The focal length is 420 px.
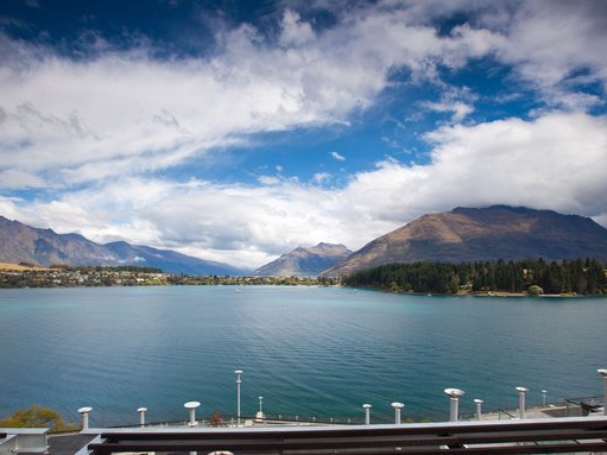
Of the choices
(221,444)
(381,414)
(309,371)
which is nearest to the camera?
(221,444)

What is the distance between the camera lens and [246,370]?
55.3m

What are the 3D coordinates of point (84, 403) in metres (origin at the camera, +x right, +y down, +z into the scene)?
(-23.08, 18.74, 44.61)

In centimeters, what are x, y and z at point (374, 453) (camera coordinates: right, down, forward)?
(81, 257, 477)

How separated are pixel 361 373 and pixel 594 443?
4929cm

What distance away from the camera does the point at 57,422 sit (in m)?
32.4

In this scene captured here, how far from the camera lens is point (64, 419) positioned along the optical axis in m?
39.5

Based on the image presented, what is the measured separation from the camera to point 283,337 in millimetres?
78356

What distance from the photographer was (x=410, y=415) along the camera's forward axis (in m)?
37.5

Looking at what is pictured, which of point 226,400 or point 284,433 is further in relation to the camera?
point 226,400

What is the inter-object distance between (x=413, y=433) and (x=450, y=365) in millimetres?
57321

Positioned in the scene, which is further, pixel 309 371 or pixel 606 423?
pixel 309 371

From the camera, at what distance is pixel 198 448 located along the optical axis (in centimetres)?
465

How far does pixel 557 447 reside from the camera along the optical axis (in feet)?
16.6

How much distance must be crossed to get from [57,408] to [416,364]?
4275cm

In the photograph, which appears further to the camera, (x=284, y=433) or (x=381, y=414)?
(x=381, y=414)

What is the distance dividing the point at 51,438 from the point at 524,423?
24.4 metres

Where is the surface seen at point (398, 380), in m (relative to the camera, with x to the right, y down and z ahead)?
(11.02, 17.99, 49.00)

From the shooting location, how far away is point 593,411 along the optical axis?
958 centimetres

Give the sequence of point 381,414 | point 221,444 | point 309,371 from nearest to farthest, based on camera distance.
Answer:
point 221,444, point 381,414, point 309,371

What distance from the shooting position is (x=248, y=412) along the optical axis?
39.4m

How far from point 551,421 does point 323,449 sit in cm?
297

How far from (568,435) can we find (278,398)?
41444 mm
